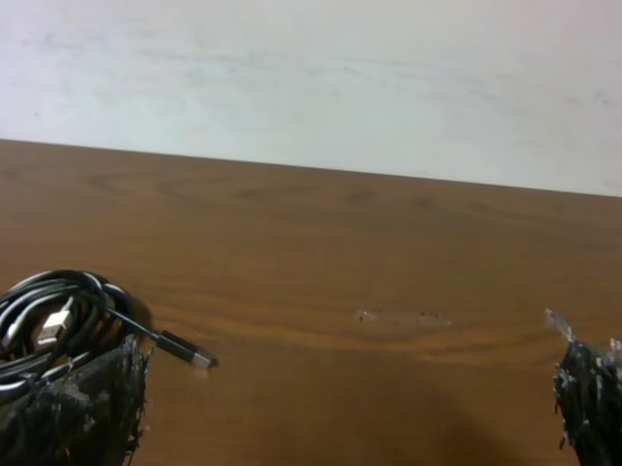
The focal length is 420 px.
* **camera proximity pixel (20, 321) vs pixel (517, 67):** pixel (20, 321)
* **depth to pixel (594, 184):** 59 cm
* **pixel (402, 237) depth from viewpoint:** 47 cm
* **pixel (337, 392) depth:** 29 cm
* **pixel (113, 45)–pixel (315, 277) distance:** 43 cm
